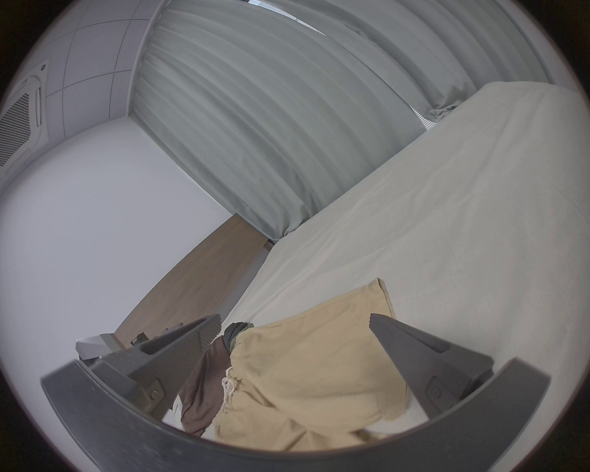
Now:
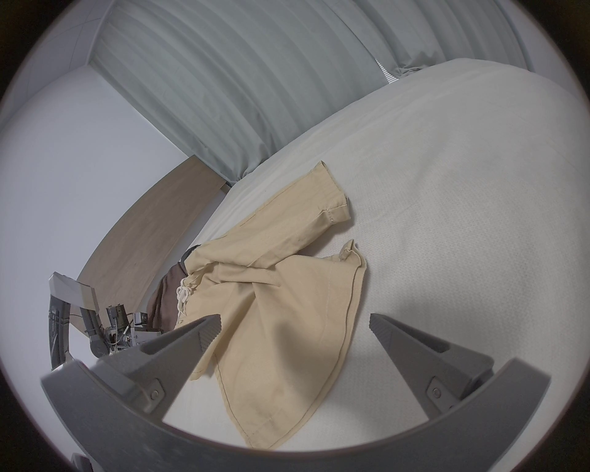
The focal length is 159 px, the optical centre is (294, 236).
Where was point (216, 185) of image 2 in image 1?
[259, 243]
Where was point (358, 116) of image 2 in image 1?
[407, 190]
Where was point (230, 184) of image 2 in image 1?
[272, 242]
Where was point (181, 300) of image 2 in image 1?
[227, 393]
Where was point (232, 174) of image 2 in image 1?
[274, 232]
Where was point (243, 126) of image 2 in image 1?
[283, 188]
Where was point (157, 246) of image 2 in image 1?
[200, 306]
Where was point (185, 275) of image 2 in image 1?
[229, 357]
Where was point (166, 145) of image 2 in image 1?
[210, 203]
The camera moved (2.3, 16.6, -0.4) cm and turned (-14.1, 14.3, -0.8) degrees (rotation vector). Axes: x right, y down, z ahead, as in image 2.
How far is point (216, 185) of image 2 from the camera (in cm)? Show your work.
Match in image 1: (259, 243)
Lens distortion: too large to triangulate
Depth by eye: about 126.0 cm
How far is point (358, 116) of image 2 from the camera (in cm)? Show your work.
Match in image 1: (407, 190)
Lens distortion: too large to triangulate
Depth by eye: about 44.2 cm
